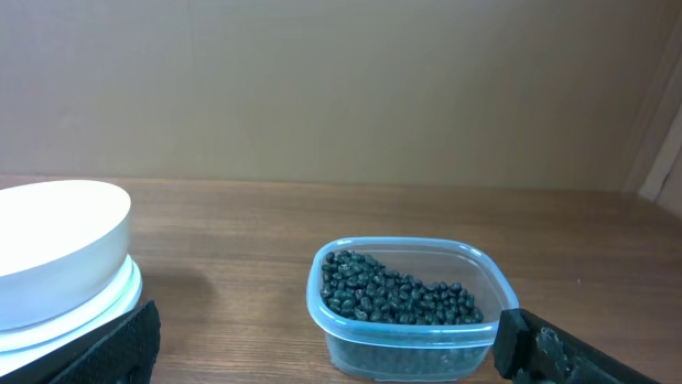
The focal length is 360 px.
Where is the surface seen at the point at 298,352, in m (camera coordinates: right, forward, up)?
(-0.038, 0.310, -0.140)

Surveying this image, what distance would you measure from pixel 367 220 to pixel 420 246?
187mm

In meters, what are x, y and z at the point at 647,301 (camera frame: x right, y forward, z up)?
(0.331, 0.389, -0.119)

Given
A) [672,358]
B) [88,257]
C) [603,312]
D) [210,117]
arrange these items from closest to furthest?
[88,257] < [672,358] < [603,312] < [210,117]

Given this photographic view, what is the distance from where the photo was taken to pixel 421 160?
2.046ft

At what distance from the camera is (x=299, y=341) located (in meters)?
0.32

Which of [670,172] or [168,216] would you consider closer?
[168,216]

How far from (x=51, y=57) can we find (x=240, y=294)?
49.9 cm

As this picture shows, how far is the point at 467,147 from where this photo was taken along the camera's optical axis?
61.4cm

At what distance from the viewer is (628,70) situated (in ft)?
1.84

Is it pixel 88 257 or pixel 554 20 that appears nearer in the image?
pixel 88 257

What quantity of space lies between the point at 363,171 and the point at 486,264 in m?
0.34

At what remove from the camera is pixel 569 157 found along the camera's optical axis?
62.4 cm

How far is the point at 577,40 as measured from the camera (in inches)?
21.35

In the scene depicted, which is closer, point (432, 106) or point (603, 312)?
point (603, 312)

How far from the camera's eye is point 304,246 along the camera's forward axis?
0.46 m

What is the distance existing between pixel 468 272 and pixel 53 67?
669 mm

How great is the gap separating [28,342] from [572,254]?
57.7 centimetres

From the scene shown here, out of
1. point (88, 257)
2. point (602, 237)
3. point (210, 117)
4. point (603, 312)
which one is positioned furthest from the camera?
point (210, 117)

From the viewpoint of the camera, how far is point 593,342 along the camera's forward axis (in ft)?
1.10

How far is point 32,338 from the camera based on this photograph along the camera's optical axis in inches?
10.49

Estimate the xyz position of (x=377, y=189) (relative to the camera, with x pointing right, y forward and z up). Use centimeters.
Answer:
(6.3, 62.2, 0.5)

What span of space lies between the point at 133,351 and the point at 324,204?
0.48 metres
